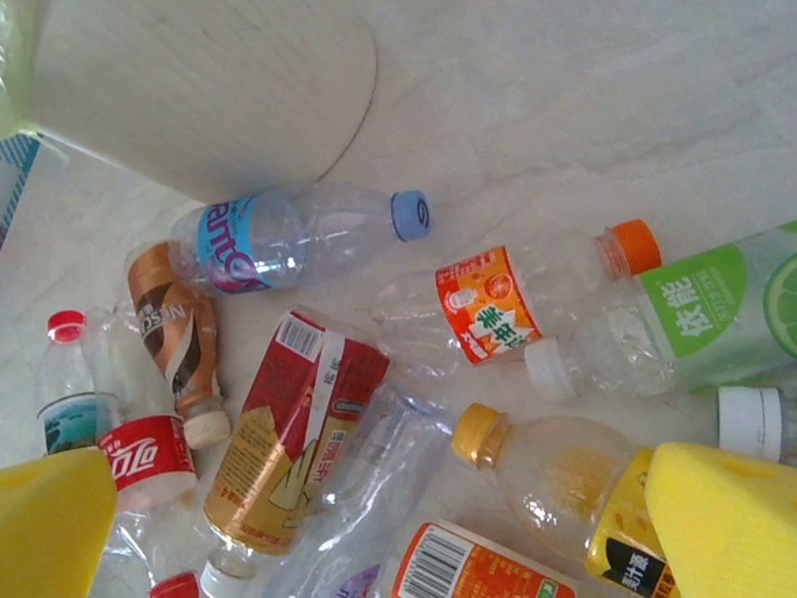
After rotating the photo 90 degrees clockwise, is the yellow-capped bottle at (547, 476) higher or lower than the crumpled red-and-gold-labelled bottle at (292, 421)?
Options: lower | higher
Answer:
lower
Going left to right through the image, is the yellow-capped bottle at (547, 476) the first of the yellow-capped bottle at (547, 476) and the crumpled red-and-gold-labelled bottle at (292, 421) you would count?
Options: yes | no
Answer:
no
If this were one lens of a stereo pair, which would show the smaller disparity between left and right images: the yellow-capped bottle at (547, 476) or the blue-capped bottle at (297, 234)?
Options: the blue-capped bottle | the yellow-capped bottle
Answer:
the blue-capped bottle
In a coordinate system for this image where y increases upward, would the yellow-capped bottle at (547, 476) get a higher y value than the blue-capped bottle at (297, 234)?
Options: no | yes
Answer:
no
After mirroring the image top-to-bottom, on which side of the gripper, right or left, would the orange-capped bottle at (512, 301) sit?
Options: left | right
Answer:
right
